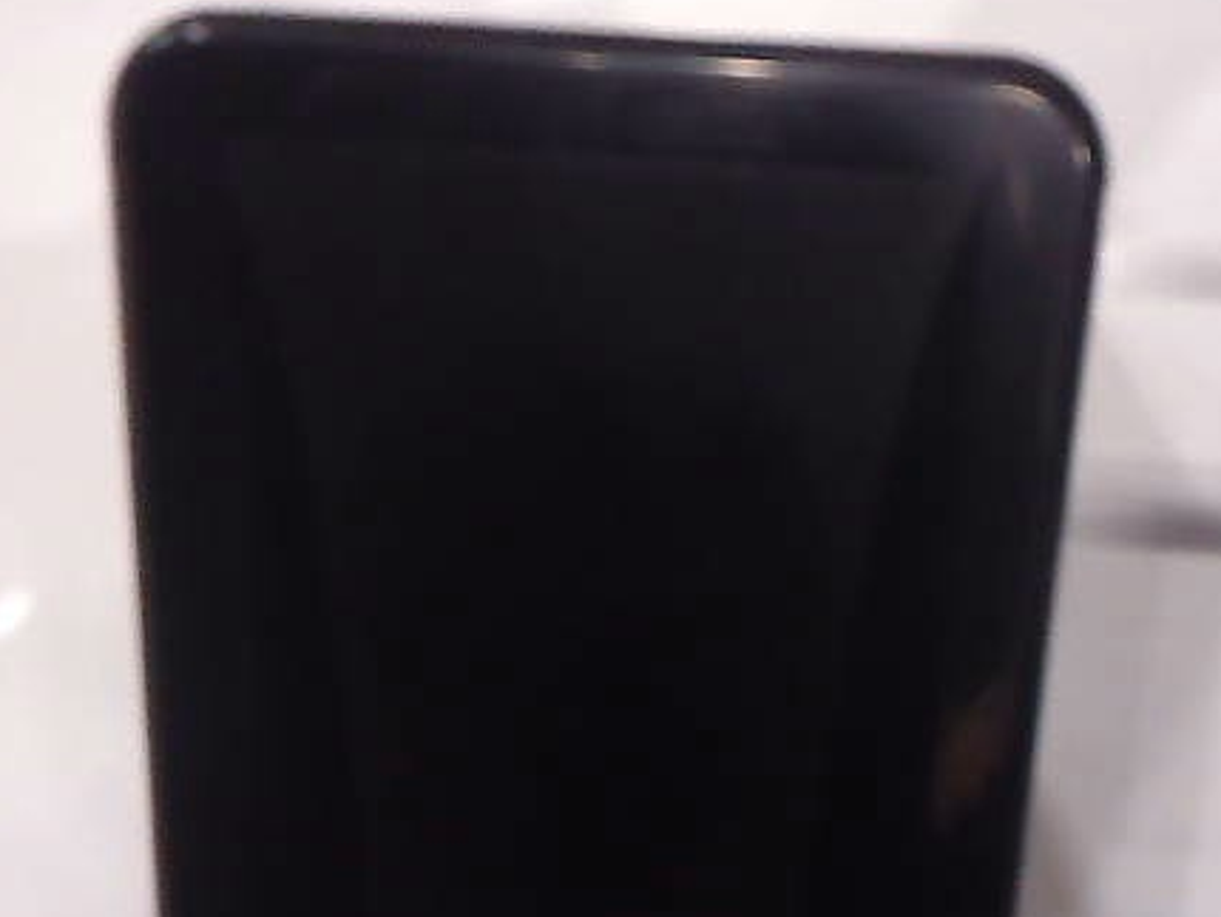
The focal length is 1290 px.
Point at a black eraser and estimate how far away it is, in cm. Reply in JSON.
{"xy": [597, 628], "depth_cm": 7.6}
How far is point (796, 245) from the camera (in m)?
0.070
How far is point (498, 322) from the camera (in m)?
0.071
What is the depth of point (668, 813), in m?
0.079
